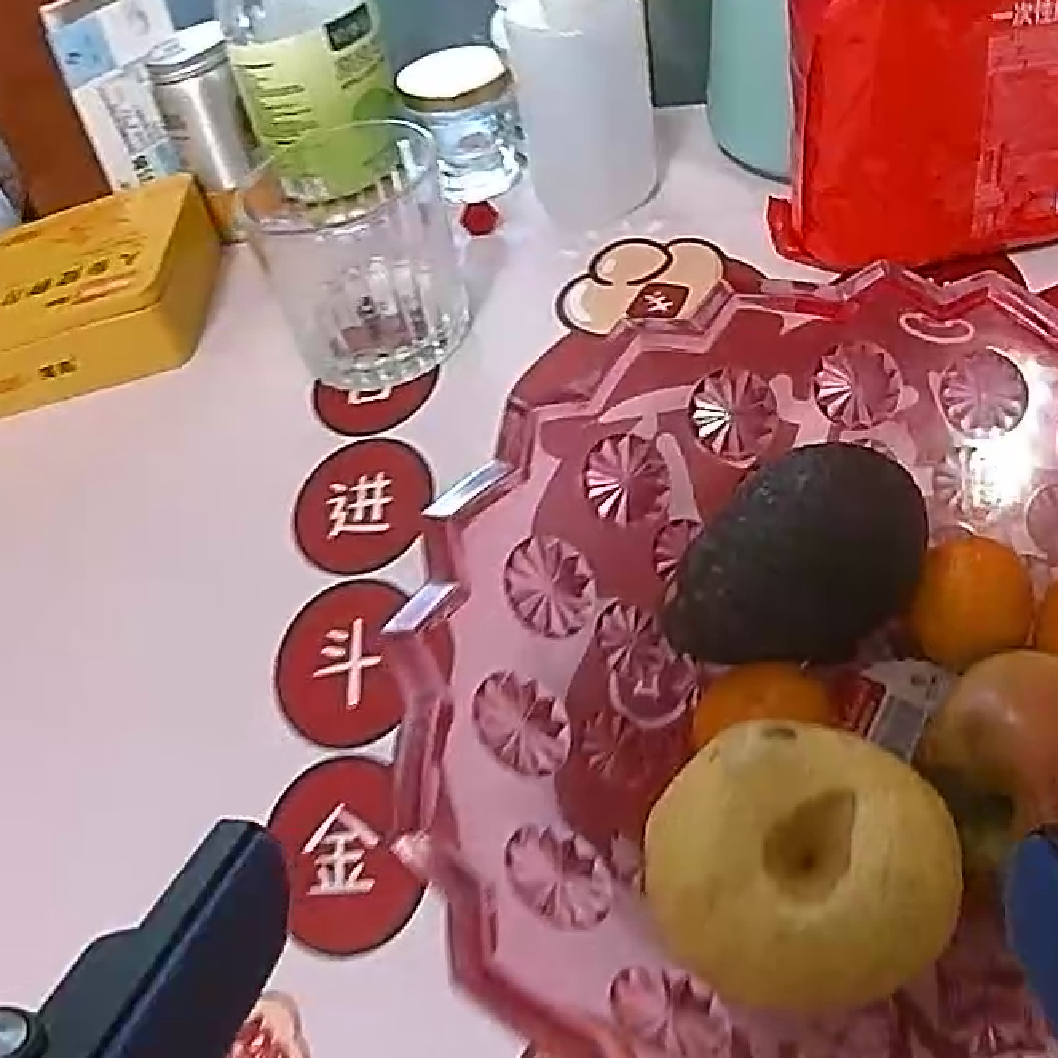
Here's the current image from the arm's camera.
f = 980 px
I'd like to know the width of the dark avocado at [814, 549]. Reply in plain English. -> Looks like 2.7 in.
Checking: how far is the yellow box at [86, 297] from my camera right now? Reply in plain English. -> Its depth is about 15.0 in.
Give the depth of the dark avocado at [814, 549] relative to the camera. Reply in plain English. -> About 10.1 in.
